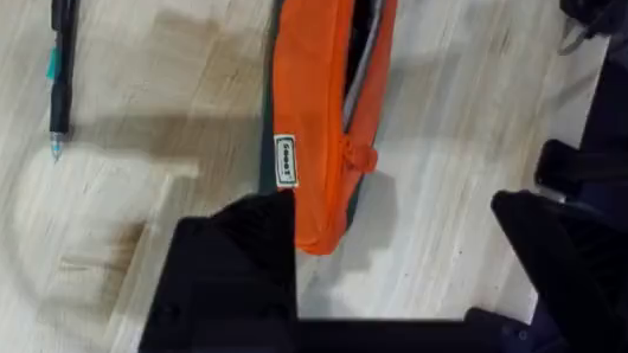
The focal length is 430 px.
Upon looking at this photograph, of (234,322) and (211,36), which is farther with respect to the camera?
(211,36)

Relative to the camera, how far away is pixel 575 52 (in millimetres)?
433

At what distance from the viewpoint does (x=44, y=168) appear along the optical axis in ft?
0.98

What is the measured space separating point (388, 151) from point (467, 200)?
90 mm

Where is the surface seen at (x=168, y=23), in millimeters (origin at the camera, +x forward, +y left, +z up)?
(322, 110, 116)

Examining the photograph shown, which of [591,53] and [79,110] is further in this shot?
[591,53]

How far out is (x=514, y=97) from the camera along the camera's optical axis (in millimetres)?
412

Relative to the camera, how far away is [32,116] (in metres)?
0.29

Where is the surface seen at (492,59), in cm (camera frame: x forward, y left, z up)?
(40.5, -16.5, 10.8)

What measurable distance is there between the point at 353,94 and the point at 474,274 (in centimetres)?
22.9

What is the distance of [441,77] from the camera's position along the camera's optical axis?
0.39 m

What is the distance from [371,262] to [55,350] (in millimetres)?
247

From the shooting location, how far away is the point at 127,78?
31.3 cm

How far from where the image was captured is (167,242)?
1.056ft

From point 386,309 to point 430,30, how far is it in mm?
248

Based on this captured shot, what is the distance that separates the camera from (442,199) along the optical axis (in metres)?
0.39

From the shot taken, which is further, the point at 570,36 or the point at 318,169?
the point at 570,36
